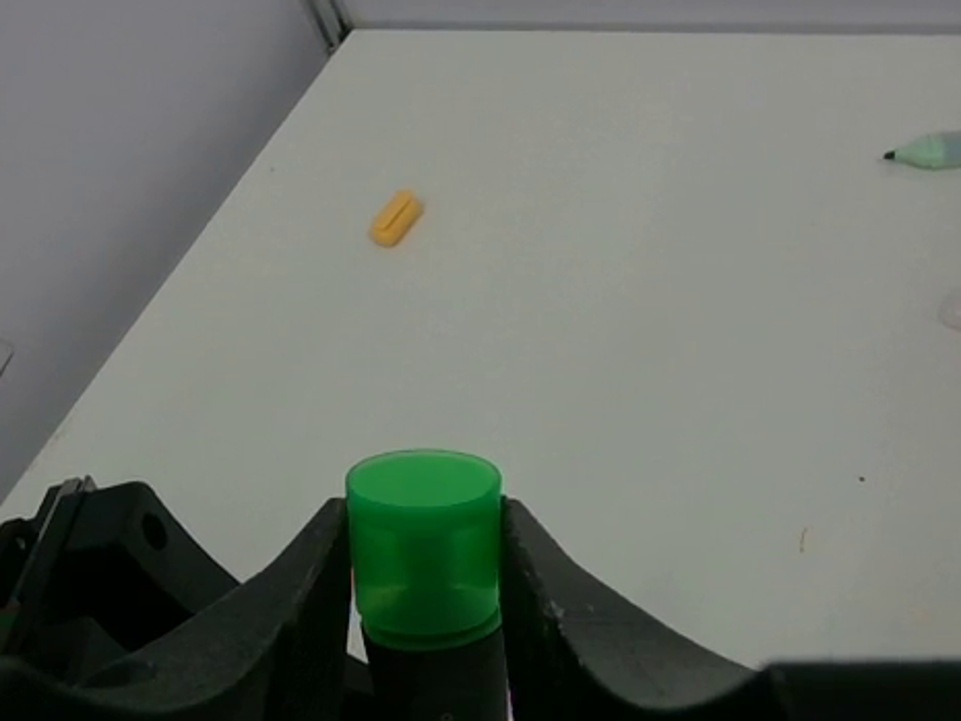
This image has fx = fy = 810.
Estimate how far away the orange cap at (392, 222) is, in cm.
62.1
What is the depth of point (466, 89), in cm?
69.0
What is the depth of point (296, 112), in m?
0.750
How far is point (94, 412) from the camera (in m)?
0.616
